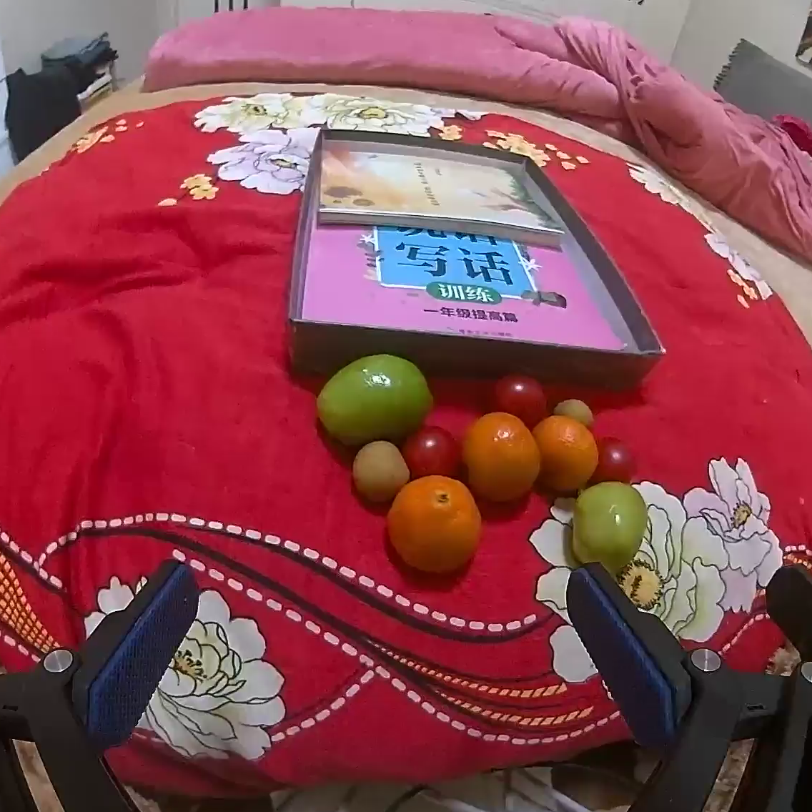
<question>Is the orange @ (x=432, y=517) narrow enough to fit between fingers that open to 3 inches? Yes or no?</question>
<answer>Yes.</answer>
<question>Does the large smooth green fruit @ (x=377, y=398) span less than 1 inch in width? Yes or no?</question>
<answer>No.</answer>
